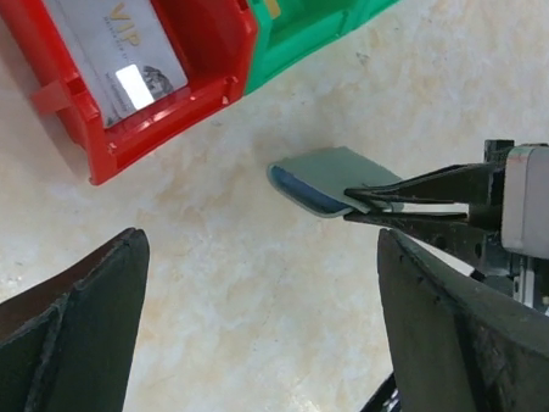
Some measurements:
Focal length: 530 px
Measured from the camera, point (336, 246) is 462 mm away.
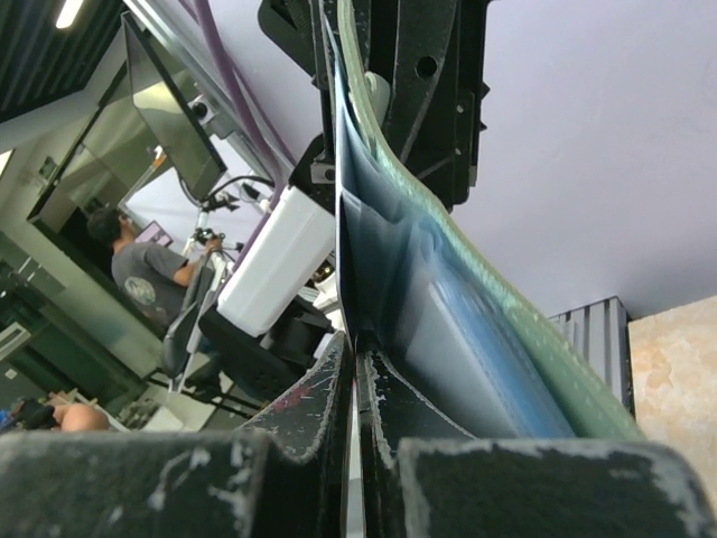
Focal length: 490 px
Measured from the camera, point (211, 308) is 459 mm away.
